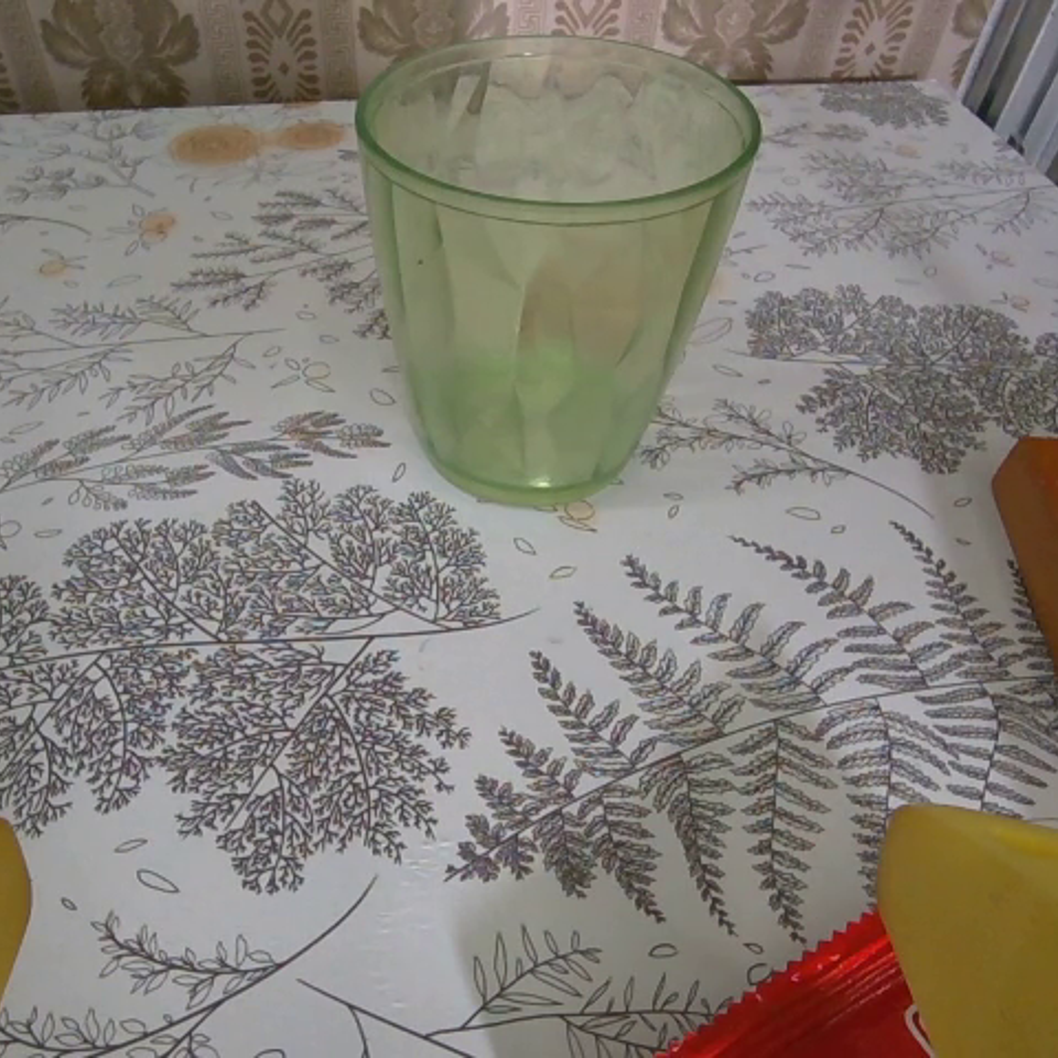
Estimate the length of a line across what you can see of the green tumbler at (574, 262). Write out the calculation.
Physical size ≈ 7.3 cm
Endpoints: (383, 290), (726, 241)
Size in pixels = sqrt((726 - 383)^2 + (290 - 241)^2) = 346 px
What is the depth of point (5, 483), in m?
0.23
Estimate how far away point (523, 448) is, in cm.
20.8
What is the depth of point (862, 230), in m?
0.32
